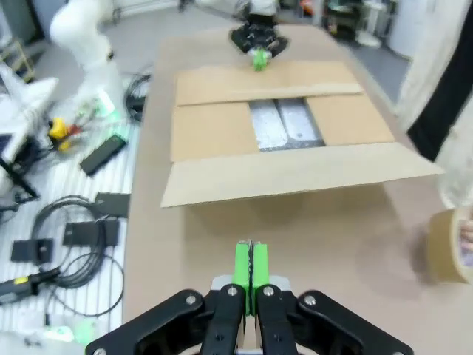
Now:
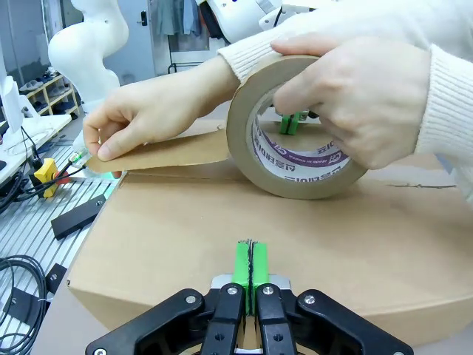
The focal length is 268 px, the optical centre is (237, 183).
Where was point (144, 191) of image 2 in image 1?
[189, 113]
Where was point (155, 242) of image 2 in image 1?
[208, 134]
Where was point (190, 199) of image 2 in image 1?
[216, 112]
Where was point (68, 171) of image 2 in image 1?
[79, 124]
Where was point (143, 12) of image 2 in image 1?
out of view
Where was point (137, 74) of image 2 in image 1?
hidden
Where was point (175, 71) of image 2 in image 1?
[121, 12]
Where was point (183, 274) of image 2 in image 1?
[227, 143]
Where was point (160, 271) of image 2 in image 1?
[217, 144]
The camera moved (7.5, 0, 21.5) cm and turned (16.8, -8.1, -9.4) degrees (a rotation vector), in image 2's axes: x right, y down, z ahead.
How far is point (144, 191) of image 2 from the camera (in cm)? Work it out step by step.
In image 1: (189, 113)
Lens distortion: small
Without the rotation = (189, 113) rotated by (-16.8, 8.1, 9.4) degrees = (234, 190)
Shift in x = 234 − 144 = 90 px
Pixels from centre = 234 − 237 = -3 px
Depth = (focal length × move right − pixels from centre × move ahead) / shift = (268 × 7.5 − (-3) × 21.5) / 90 = (2010 − (-64.5)) / 90 = 2074.5 / 90 = 23.1 cm
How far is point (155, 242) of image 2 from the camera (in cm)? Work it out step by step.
In image 1: (208, 134)
Lens distortion: small
Without the rotation = (208, 134) rotated by (-16.8, 8.1, 9.4) degrees = (248, 212)
Shift in x = 248 − 155 = 93 px
Pixels from centre = 248 − 237 = 11 px
Depth = (focal length × move right − pixels from centre × move ahead) / shift = (268 × 7.5 − 11 × 21.5) / 93 = (2010 − 236.5) / 93 = 1773.5 / 93 = 19.1 cm
